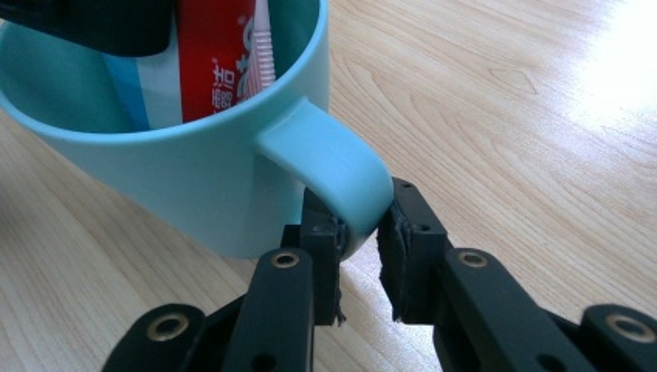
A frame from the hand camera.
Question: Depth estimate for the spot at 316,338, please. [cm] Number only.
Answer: 14.0

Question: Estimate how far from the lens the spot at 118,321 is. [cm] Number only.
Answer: 14.7

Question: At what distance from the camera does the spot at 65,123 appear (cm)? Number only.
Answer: 8.6

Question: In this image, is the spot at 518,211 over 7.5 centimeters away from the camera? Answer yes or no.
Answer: yes

